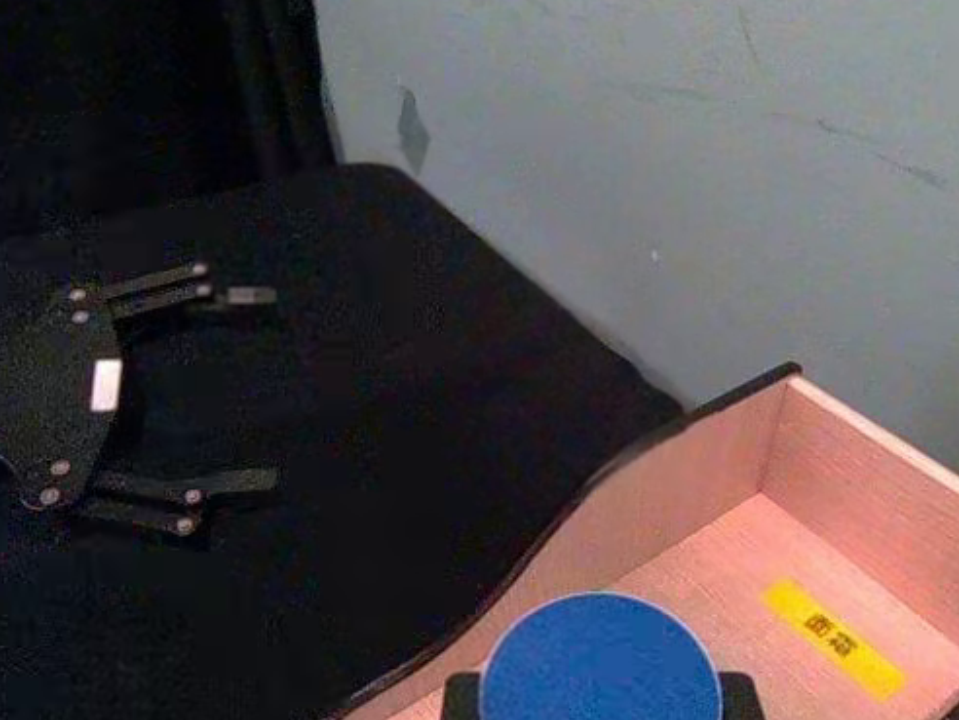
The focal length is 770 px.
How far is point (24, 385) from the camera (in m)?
0.254
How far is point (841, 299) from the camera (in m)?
0.336
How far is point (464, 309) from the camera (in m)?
0.545
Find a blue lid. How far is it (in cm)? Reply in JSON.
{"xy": [601, 691], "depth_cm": 14.8}
